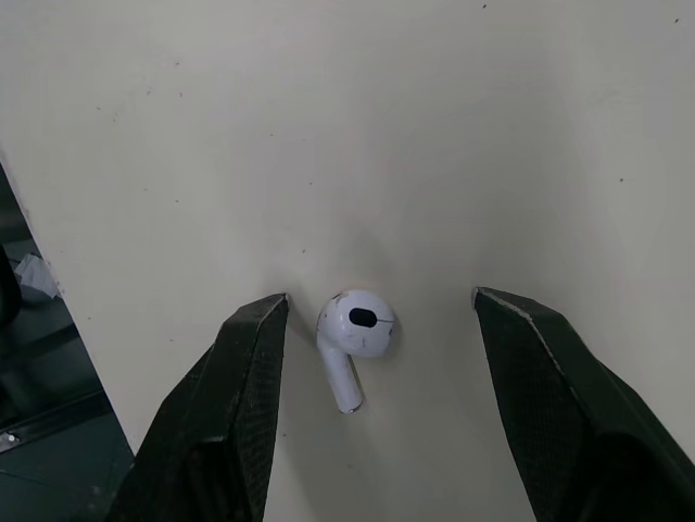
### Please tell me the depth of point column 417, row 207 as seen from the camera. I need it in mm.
98mm.

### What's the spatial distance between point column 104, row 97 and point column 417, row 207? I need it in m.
0.075m.

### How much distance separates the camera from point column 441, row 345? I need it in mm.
102mm.

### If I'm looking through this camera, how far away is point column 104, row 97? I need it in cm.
9.5cm.

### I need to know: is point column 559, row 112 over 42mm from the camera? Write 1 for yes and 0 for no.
1

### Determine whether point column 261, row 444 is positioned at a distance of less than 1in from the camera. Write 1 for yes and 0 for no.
0

